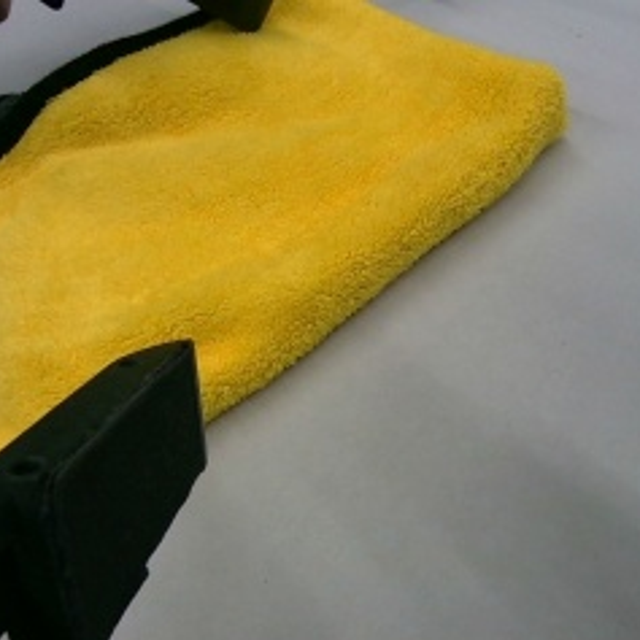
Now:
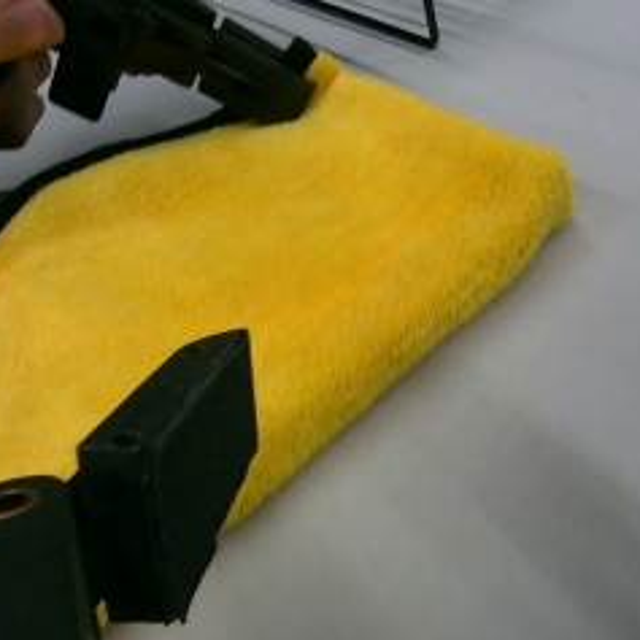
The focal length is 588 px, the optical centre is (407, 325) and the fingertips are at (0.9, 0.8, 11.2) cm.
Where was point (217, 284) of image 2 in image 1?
[234, 185]
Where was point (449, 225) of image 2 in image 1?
[453, 134]
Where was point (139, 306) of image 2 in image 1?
[160, 204]
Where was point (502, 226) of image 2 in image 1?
[503, 132]
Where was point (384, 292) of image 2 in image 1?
[395, 190]
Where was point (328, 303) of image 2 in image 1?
[341, 201]
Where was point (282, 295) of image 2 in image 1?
[297, 195]
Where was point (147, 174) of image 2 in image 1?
[157, 86]
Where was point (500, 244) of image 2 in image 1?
[501, 148]
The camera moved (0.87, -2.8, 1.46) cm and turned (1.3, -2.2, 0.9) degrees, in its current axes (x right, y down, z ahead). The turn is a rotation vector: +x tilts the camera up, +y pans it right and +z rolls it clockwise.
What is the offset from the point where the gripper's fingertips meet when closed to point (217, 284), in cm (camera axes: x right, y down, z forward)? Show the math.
Same point in image 1: (234, 185)
Lens distortion: small
Without the rotation = (234, 185) rotated by (-1.3, 2.2, -0.9) degrees = (257, 203)
Disparity in y = 203 - 284 = -81 px
Pixels from centre = 203 - 325 = -122 px
Depth = (focal length * move down - pixels from centre * move ahead) / disparity = (588 * (-2.8) - (-122) * 1.46) / (-81) = (-1646.4 - (-178.12)) / (-81) = -1468.28 / (-81) = 18.1 cm
Right of the camera = (x - centre x) * depth / focal length = (217 - 407) * 18.1 / 588 = -5.8 cm
Down from the camera = (y - centre y) * depth / focal length = (284 - 325) * 18.1 / 588 = -1.3 cm
From the fingertips = (right, down, depth) - fingertips = (-5.8, -1.3, 18.1) - (0.9, 0.8, 11.2) = (-6.7, -2.1, 6.9) cm
Is that point where the fingertips would close? no
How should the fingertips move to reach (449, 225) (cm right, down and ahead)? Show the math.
Same point in image 1: (453, 134)
Lens distortion: small
Without the rotation = (453, 134) rotated by (-1.3, 2.2, -0.9) degrees = (472, 147)
Disparity in y = 147 - 225 = -78 px
Pixels from centre = 147 - 325 = -178 px
Depth = (focal length * move down - pixels from centre * move ahead) / disparity = (588 * (-2.8) - (-178) * 1.46) / (-78) = (-1646.4 - (-259.88)) / (-78) = -1386.52 / (-78) = 17.8 cm
Right of the camera = (x - centre x) * depth / focal length = (449 - 407) * 17.8 / 588 = 1.3 cm
Down from the camera = (y - centre y) * depth / focal length = (225 - 325) * 17.8 / 588 = -3.0 cm
From the fingertips = (right, down, depth) - fingertips = (1.3, -3.0, 17.8) - (0.9, 0.8, 11.2) = (0.4, -3.8, 6.6) cm
Is that point where the fingertips would close? no
